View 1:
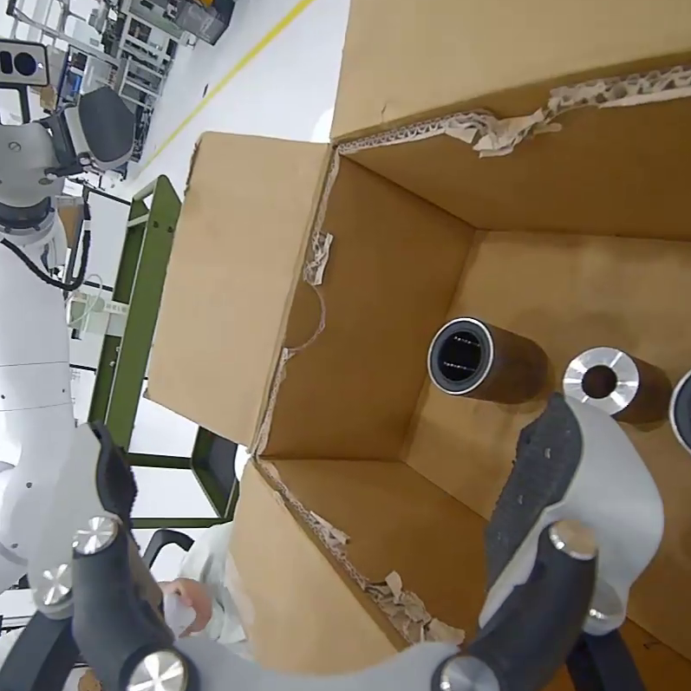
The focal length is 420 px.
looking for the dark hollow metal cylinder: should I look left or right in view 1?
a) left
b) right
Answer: b
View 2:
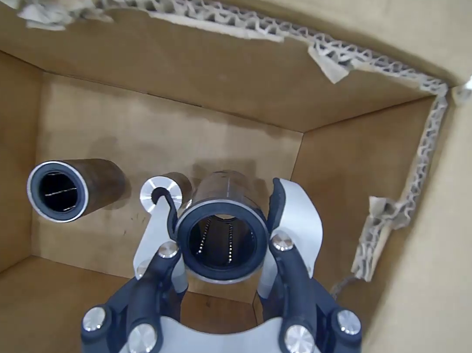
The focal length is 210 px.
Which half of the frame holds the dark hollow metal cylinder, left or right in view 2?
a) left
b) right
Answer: a
